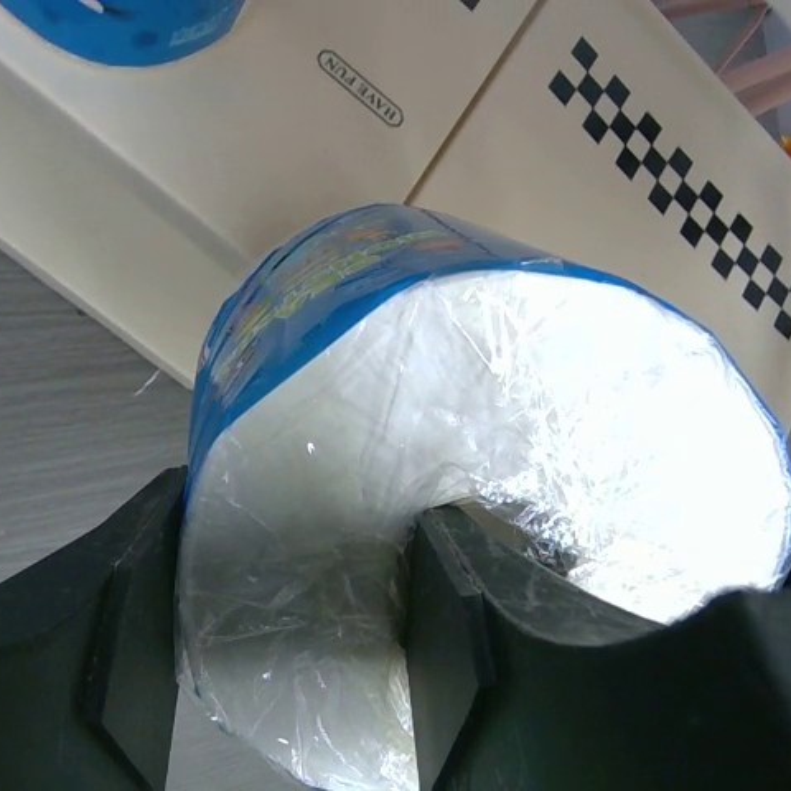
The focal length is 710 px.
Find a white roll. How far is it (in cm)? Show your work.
Pixel: (496, 379)
Opposite edges: (180, 612), (691, 322)
Size in the image = √((691 − 180)² + (612 − 322)²) = 588 px
Real size ≈ 9.9 cm
Depth = focal length × real size / size in the image = 710 × 9.9 / 588 = 12.0 cm
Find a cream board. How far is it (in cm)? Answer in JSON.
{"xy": [524, 177], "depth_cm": 31.0}
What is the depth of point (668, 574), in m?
0.131
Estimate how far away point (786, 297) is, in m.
0.369
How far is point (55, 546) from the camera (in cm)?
43.9
